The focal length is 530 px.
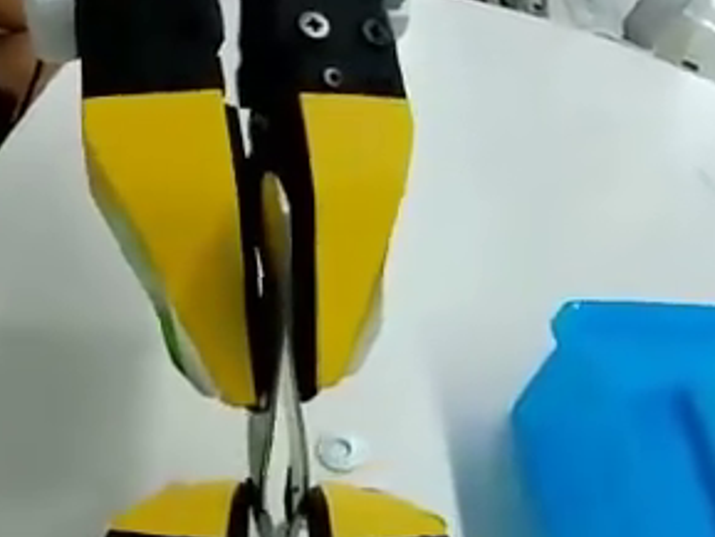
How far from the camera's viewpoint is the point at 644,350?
18.5 centimetres

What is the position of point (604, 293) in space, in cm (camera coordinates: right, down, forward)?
(13.4, 1.4, 26.1)

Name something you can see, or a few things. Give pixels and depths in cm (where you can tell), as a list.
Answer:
- washer (342,451): 16.6 cm
- tweezers (275,431)
- blue container (689,498): 17.2 cm

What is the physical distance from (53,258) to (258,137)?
0.15 m

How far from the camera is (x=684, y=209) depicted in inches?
14.31

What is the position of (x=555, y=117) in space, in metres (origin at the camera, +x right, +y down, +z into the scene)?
(0.177, -0.129, 0.425)

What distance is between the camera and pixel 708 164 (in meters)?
0.46

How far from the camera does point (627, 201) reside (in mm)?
345

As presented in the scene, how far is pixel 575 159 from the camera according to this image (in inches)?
14.62

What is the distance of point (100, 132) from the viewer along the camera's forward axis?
6.4 centimetres

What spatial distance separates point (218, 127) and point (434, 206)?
21.9 centimetres

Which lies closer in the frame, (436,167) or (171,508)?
(171,508)

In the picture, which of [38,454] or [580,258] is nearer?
[38,454]

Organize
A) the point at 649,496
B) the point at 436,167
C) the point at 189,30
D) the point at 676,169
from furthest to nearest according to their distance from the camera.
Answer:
the point at 676,169 → the point at 436,167 → the point at 649,496 → the point at 189,30

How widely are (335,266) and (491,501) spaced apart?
0.13 m

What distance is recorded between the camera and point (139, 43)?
0.07 m

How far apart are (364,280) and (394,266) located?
0.16 m

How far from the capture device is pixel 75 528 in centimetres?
12.4
